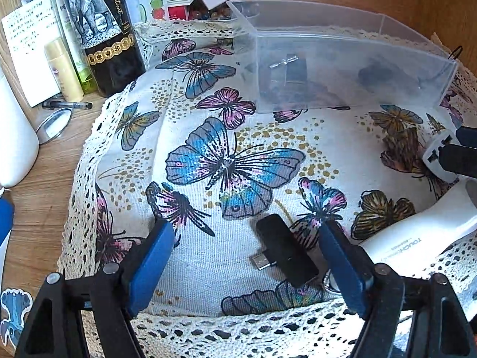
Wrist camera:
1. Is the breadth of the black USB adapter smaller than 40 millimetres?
Yes.
